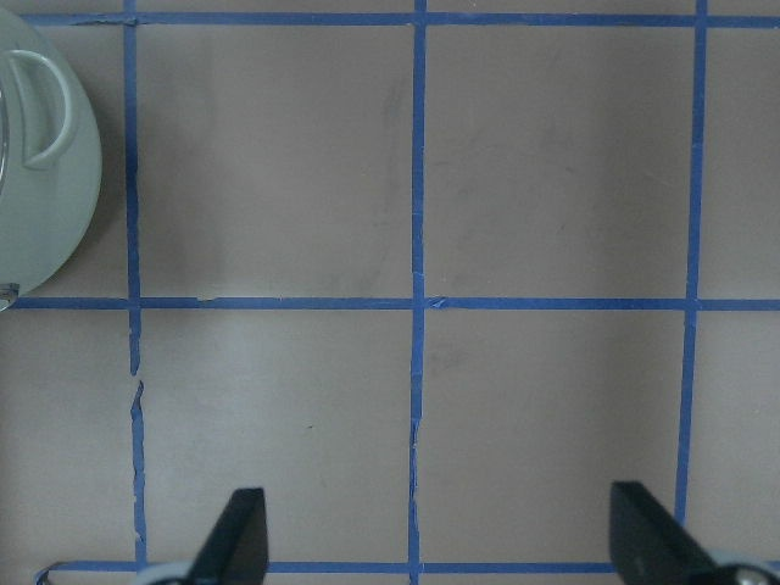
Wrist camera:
Input: what's the in-plane offset to the pot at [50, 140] from the tool tip's line
Report lengths in cm. Answer in a sentence.
Output: To center the pot on the tool axis, the gripper moves 23.9 cm left and 13.6 cm up.
Input: Distance the end effector must still advance to draw level with the pot (cm)? Answer in a sentence.
Output: The forward distance from the fingertips along the gripper's axis to the pot is 22.3 cm.
